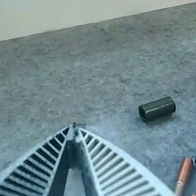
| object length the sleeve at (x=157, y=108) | 3.7 centimeters |
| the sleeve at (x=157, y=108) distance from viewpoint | 27.4 centimeters |
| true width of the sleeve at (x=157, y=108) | 1.7 centimeters |
